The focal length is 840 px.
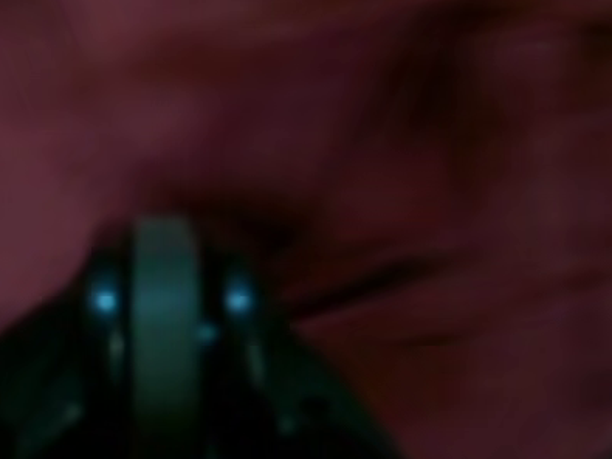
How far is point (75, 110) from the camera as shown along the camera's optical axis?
18.0 cm

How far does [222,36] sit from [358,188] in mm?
52

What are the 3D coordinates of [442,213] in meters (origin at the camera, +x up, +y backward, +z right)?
(0.004, -0.234, 0.034)

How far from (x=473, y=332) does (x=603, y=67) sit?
0.287ft

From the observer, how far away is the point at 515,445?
250 mm

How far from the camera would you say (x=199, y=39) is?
196 millimetres

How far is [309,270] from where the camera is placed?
0.212 metres

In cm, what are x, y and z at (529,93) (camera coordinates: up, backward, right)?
(3.6, -25.1, 5.9)

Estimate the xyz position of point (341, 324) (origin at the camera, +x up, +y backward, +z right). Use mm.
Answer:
(-24, -216, 8)

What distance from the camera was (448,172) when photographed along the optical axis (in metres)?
0.236

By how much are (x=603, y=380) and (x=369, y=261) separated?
9.4 cm

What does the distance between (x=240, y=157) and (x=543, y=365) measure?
11.3cm

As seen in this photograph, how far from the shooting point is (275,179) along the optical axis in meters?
0.208

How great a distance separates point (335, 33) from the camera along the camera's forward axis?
0.711 feet

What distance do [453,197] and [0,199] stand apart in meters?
0.121

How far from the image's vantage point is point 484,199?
0.242 m

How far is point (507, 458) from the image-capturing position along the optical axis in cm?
24.8

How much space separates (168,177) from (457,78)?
8.8 centimetres
